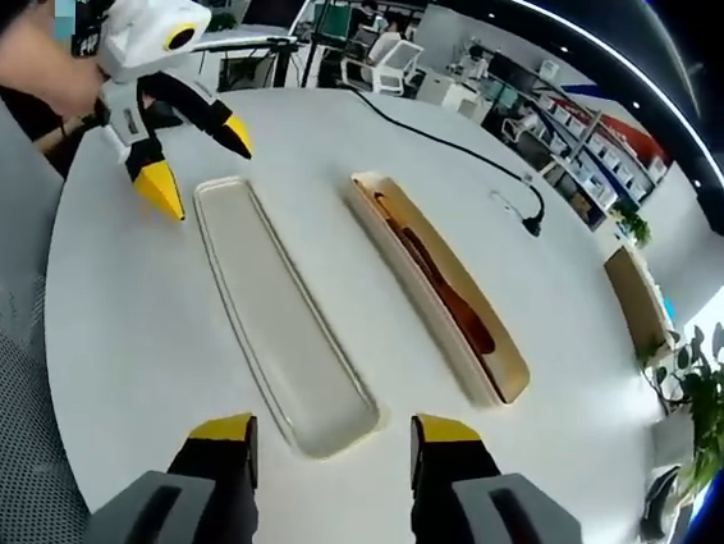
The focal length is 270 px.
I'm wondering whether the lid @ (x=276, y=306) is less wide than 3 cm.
no
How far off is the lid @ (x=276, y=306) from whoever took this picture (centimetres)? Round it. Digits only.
18
